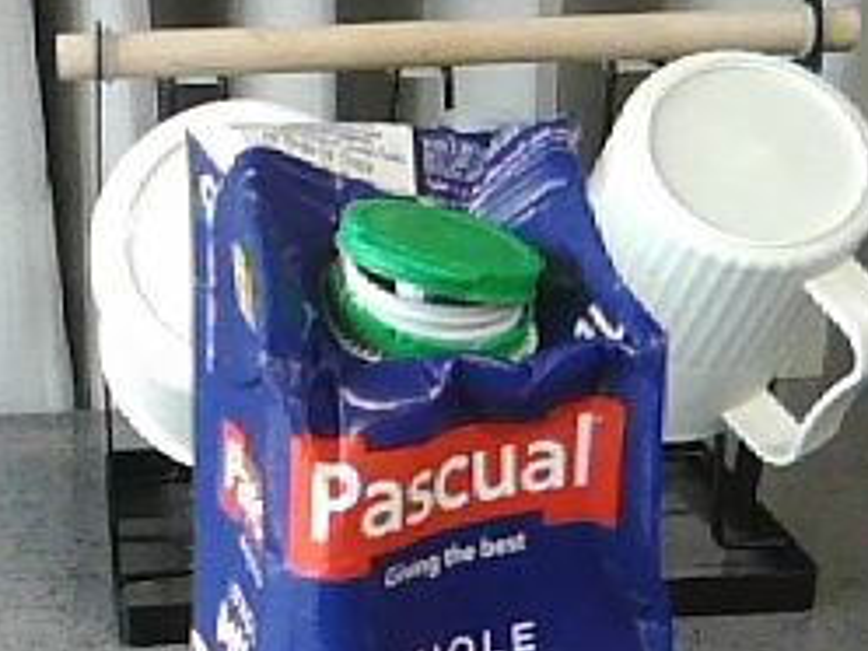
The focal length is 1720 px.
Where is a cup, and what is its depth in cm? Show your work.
Position in the image: (740, 173)
Opposite edges: (698, 57), (819, 441)
Size in pixels = sqrt((819 - 698)^2 + (441 - 57)^2) = 403 px
Actual size ≈ 11.6 cm
Depth = focal length * actual size / size in pixels = 1720 * 11.6 / 403 = 49.5 cm
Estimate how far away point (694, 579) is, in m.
0.547
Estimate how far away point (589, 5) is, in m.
0.693
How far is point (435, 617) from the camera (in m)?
0.248
